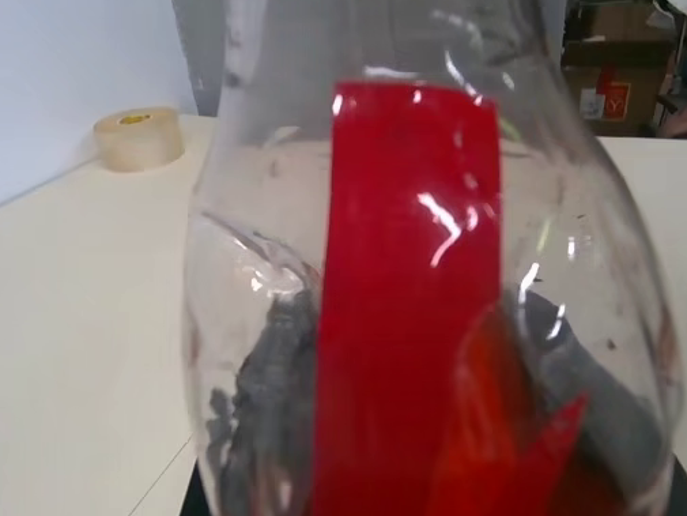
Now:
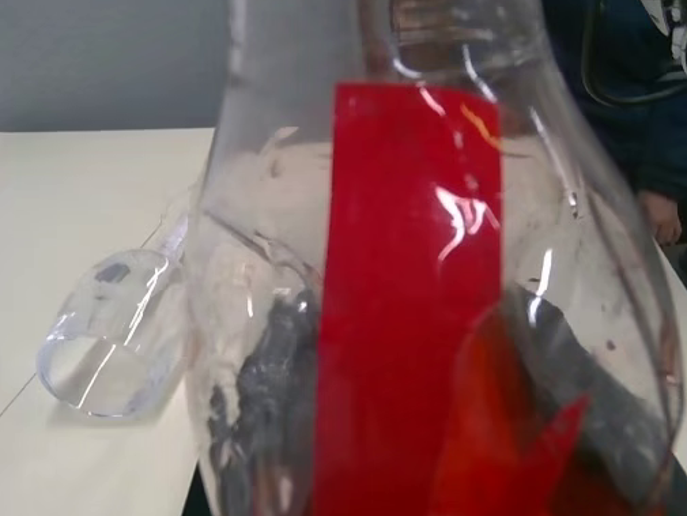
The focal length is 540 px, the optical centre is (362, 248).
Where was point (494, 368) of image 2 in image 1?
on the gripper
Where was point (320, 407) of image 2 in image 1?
on the gripper
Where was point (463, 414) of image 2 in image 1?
on the gripper
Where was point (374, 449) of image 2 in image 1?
on the gripper
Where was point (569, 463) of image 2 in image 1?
on the gripper
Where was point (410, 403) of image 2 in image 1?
on the gripper
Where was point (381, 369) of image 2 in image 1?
on the gripper
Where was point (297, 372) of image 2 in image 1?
on the gripper
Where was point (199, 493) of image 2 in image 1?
on the gripper
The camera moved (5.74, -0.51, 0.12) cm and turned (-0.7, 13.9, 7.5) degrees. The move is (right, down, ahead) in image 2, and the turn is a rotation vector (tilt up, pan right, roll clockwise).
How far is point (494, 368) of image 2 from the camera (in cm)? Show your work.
In image 1: it moves with the camera, so can't triangulate
Estimated depth ~ 9.6 cm
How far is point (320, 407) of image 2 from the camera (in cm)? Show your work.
In image 1: it moves with the camera, so can't triangulate
Estimated depth ~ 7.7 cm
